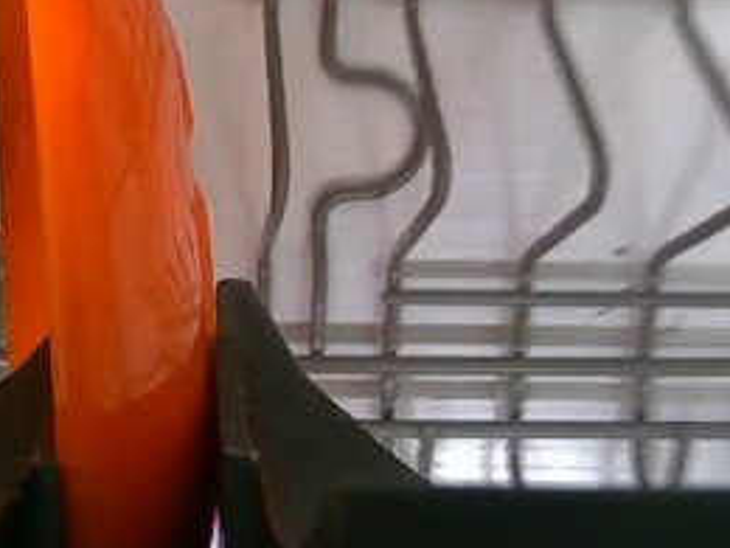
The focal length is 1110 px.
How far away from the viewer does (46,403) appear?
97 mm

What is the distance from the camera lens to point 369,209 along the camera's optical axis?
247 millimetres

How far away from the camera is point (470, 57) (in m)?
0.240

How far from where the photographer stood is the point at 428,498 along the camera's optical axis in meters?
0.036

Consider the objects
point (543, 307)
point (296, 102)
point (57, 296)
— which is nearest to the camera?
point (57, 296)

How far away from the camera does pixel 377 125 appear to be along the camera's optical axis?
0.792ft

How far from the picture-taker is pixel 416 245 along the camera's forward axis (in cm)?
25.1

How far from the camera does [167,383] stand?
0.090 metres

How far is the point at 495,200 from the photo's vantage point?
9.85 inches

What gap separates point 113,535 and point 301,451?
16 millimetres

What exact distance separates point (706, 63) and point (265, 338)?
16.3 centimetres

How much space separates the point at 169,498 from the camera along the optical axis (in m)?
0.090

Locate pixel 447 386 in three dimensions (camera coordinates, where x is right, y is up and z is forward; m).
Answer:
(0.018, -0.025, 0.260)

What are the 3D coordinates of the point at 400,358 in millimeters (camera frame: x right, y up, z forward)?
(7, -19, 257)

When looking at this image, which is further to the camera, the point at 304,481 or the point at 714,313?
the point at 714,313

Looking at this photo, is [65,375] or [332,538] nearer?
[332,538]

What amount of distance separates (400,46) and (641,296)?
8.0cm

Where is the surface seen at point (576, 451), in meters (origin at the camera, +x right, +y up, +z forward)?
(0.048, -0.040, 0.270)

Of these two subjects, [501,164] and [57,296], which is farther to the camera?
[501,164]

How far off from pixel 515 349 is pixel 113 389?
0.607 ft

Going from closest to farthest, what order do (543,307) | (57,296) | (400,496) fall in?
(400,496)
(57,296)
(543,307)
